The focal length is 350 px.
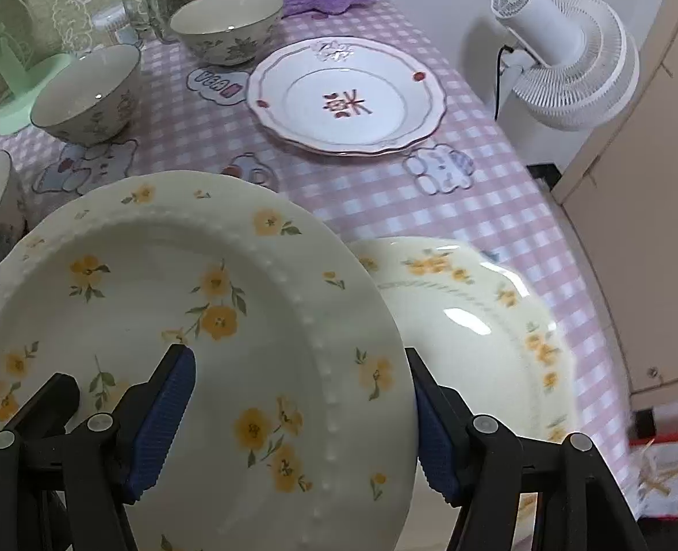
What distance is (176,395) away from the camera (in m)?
0.091

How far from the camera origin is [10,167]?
0.614 feet

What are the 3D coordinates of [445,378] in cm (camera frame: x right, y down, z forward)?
(6.9, 6.5, 21.2)

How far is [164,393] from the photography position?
0.083 meters

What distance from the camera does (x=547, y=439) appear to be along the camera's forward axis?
17.9 centimetres

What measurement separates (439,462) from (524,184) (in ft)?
0.928

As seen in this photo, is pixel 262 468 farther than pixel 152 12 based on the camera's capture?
No

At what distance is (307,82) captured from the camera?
0.312m

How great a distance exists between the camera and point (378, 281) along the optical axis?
0.220 m

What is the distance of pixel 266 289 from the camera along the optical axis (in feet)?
0.379

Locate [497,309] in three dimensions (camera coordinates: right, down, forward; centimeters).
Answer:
(10.3, 2.3, 21.4)

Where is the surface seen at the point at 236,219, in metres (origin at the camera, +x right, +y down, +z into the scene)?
(-0.036, -0.020, 0.121)

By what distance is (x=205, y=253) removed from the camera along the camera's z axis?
0.125 meters

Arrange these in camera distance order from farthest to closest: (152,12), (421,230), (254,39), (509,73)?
1. (509,73)
2. (152,12)
3. (254,39)
4. (421,230)

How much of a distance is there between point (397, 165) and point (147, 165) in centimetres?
22.2

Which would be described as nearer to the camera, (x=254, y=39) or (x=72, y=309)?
(x=72, y=309)

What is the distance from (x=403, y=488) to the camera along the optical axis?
0.269 feet

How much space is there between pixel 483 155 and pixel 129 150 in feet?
1.102

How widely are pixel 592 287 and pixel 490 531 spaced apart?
1.362 metres

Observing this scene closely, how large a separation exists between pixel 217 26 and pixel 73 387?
0.396 meters

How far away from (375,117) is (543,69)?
0.436 m

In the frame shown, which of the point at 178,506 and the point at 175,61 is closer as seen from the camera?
the point at 178,506

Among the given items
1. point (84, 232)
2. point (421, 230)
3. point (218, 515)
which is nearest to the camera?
point (218, 515)
